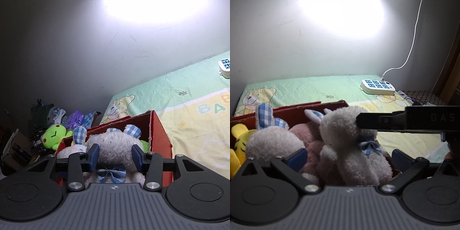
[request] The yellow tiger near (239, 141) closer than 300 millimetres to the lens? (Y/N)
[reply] Y
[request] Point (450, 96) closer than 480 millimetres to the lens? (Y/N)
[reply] N
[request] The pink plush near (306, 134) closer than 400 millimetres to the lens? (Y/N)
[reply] Y
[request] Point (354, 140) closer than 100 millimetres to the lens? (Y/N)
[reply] N
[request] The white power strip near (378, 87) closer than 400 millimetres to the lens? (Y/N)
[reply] N
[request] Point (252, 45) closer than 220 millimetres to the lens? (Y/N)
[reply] N
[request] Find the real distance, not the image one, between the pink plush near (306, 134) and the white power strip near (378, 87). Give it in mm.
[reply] 489
